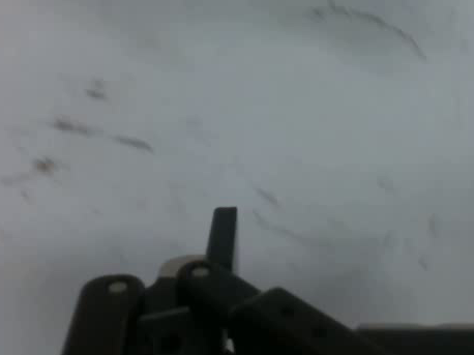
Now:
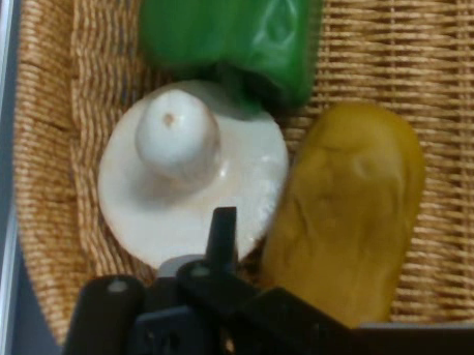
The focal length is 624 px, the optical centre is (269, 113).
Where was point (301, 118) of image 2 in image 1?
out of view
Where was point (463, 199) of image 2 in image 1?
out of view
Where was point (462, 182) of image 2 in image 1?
out of view
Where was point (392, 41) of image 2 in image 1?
out of view
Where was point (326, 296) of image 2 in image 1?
out of view
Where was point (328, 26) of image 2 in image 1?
out of view
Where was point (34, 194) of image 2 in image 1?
out of view
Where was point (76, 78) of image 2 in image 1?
out of view
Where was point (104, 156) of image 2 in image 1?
out of view
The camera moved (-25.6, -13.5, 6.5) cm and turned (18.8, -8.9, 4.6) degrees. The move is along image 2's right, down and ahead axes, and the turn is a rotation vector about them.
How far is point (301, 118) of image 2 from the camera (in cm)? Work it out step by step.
Same point in image 1: out of view, so can't triangulate
Depth ≈ 26.7 cm
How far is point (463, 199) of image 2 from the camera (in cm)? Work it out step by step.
Same point in image 1: out of view, so can't triangulate
Depth ≈ 25.1 cm
